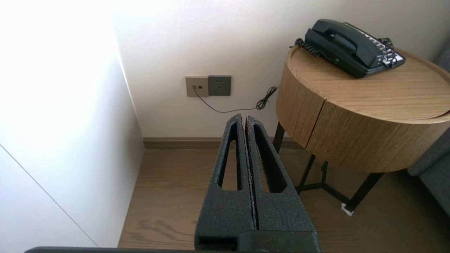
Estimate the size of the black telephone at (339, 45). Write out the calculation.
True size ≈ 24.0 cm
Endpoints: (306, 33), (397, 67)
Size in pixels = √((397 - 306)² + (67 - 33)²) = 97 px
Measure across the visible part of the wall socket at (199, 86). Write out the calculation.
True size ≈ 8.9 cm
Endpoints: (186, 86), (208, 86)
Size in pixels = 208 - 186 = 22 px
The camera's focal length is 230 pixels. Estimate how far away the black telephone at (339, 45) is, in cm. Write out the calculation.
Distance from the camera = focal length · true size / size in pixels = 230 · 24.0 / 97 = 56.9 cm
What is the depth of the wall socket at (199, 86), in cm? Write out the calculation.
Distance from the camera = focal length · true size / size in pixels = 230 · 8.9 / 22 = 93.0 cm
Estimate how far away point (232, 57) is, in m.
0.84
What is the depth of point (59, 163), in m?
0.52
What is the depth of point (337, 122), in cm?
48.5
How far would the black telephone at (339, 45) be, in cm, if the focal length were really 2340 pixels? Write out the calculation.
Distance from the camera = focal length · true size / size in pixels = 2340 · 24.0 / 97 = 579.0 cm
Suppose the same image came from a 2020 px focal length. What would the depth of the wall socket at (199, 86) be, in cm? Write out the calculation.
Distance from the camera = focal length · true size / size in pixels = 2020 · 8.9 / 22 = 817.2 cm
